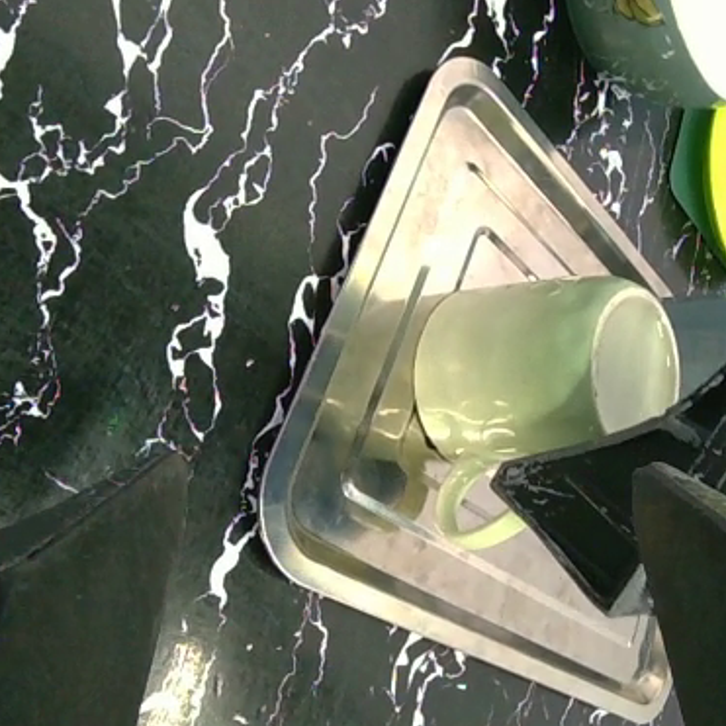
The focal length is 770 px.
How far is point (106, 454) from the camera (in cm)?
24.8
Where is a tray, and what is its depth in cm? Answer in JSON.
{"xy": [484, 208], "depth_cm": 38.4}
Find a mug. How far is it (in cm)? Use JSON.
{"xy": [535, 366], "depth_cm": 29.9}
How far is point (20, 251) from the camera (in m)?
0.23
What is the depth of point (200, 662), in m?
0.27
